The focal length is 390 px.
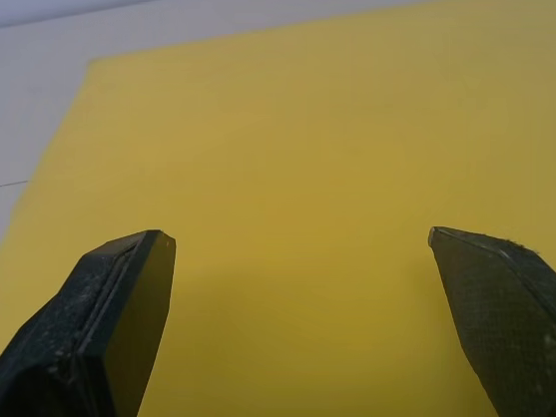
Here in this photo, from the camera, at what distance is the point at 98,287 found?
0.064 metres

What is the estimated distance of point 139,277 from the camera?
0.229 ft

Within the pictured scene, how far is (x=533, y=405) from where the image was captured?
0.207ft

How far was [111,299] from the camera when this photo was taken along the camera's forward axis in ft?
0.205

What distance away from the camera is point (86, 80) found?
0.823ft

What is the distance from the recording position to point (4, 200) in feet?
0.615

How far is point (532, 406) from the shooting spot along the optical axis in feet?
0.207

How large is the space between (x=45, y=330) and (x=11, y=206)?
0.157m

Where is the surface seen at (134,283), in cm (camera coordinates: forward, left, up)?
(6.7, 2.5, -1.3)

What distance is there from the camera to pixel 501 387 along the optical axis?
7.0cm

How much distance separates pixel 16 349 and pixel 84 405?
13 millimetres

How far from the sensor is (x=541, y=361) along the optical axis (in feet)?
0.202

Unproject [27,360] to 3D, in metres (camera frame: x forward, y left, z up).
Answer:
(0.053, 0.035, -0.021)

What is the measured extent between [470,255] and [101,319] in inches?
2.77

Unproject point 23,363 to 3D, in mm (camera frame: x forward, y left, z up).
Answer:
(53, 35, -22)
